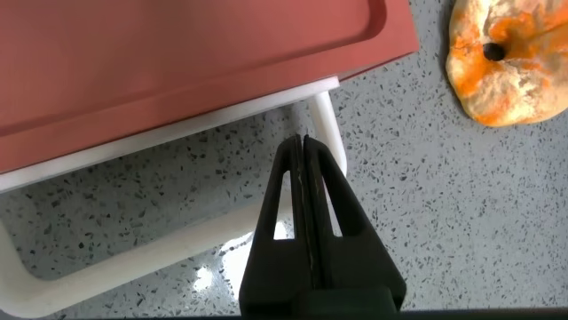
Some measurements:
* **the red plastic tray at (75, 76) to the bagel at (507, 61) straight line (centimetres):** 24.9
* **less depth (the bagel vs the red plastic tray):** red plastic tray
